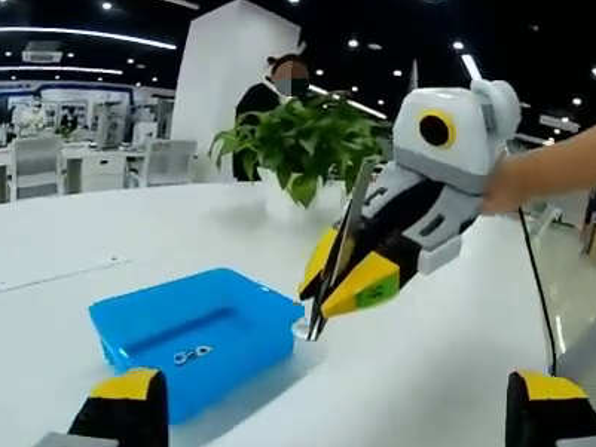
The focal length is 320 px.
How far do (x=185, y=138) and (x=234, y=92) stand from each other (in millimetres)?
797

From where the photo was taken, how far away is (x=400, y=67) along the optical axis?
14.792ft

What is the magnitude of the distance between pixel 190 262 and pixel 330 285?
0.356m

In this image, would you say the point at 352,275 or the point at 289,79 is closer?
the point at 352,275

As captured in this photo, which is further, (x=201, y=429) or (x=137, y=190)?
(x=137, y=190)

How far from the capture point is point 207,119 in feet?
10.353

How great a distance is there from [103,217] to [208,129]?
272.1cm

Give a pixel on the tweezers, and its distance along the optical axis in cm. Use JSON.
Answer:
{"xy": [338, 259], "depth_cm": 17.9}

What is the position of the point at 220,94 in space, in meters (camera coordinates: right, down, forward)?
(-0.831, -1.344, 3.023)

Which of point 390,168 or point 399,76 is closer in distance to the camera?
point 390,168

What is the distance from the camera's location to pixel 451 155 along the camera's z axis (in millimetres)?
185

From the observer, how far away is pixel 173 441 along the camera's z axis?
0.542ft

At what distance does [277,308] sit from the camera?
297 mm

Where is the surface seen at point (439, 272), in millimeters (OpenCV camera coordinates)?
(268, 93, 551)

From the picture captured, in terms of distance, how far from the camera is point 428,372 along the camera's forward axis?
0.267 m

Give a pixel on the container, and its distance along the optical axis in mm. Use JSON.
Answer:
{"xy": [223, 311], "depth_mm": 340}

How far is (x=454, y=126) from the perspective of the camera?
0.173m

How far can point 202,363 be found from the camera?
19.1 cm

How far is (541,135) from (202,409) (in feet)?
20.245
